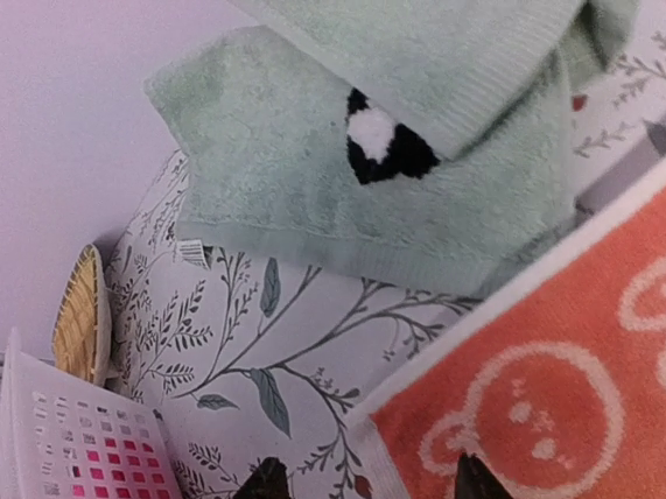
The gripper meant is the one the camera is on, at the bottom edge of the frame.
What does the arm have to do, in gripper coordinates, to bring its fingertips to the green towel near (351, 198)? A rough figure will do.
Left 1 centimeter, up 5 centimeters and forward 10 centimeters.
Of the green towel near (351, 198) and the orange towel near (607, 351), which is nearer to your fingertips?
The orange towel.
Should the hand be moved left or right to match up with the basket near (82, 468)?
Left.
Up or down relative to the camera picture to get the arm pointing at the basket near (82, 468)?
Down.
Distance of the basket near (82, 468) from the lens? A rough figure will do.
14 centimeters.
